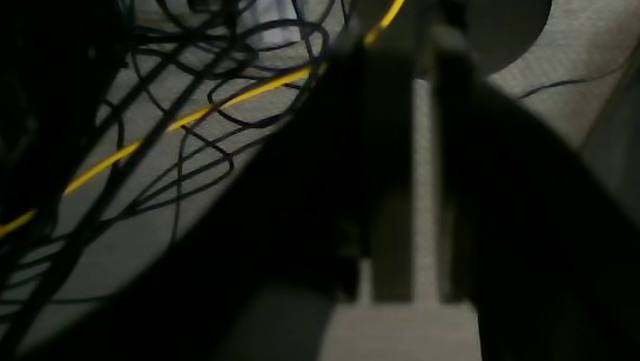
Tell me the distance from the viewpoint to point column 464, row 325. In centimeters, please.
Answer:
116.8 centimeters
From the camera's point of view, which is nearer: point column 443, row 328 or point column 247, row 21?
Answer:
Point column 247, row 21
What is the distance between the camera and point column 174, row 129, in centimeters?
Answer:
83.5 centimeters
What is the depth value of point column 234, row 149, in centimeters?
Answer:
86.0 centimeters
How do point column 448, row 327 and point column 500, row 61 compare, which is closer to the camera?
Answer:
Point column 500, row 61
